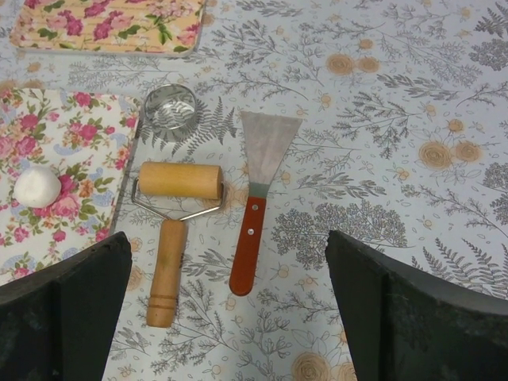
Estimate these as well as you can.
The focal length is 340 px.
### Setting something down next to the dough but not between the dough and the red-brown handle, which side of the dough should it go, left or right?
Left

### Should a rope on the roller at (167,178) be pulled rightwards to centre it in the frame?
Yes

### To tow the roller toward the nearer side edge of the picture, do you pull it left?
Yes

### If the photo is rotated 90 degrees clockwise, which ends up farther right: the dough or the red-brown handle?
The dough

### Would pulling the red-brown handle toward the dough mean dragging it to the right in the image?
No

